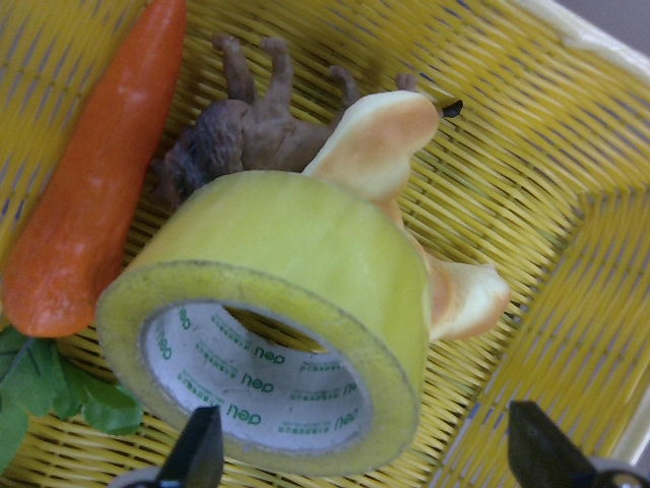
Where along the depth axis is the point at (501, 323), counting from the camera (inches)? 9.7 in.
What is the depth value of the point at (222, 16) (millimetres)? 202 mm.
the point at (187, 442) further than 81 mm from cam Yep.
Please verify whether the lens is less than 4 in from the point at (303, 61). Nope.
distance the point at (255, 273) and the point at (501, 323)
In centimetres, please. 16.7 cm.
